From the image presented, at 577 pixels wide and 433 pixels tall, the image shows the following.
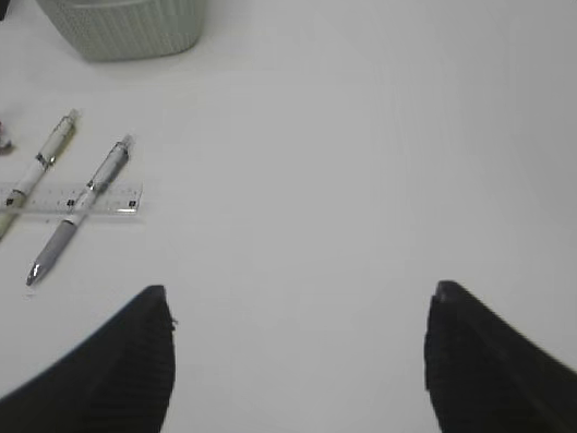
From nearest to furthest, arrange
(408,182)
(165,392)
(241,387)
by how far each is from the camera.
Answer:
(165,392), (241,387), (408,182)

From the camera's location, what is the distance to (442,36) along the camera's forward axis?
522mm

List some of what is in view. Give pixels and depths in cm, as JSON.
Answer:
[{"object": "ruler", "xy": [50, 202], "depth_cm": 43.8}]

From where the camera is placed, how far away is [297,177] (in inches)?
17.66

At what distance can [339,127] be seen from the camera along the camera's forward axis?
1.550 ft

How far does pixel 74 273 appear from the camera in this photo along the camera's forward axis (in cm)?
41.6

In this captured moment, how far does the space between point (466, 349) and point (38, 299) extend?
38.1 centimetres

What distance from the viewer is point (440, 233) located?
41.2 cm

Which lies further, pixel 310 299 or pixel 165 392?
pixel 310 299

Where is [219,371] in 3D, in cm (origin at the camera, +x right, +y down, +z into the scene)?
(-4.6, 10.5, 37.2)

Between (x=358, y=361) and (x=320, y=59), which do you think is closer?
(x=358, y=361)

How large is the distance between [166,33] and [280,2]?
13.8 centimetres

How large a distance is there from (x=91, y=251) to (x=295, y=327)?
0.562 feet

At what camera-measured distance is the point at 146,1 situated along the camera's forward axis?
0.457 metres

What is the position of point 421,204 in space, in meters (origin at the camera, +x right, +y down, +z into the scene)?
(0.107, -0.010, 0.427)

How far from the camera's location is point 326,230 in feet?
1.381

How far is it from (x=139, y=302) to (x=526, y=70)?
1.579ft

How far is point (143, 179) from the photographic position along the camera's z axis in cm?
45.8
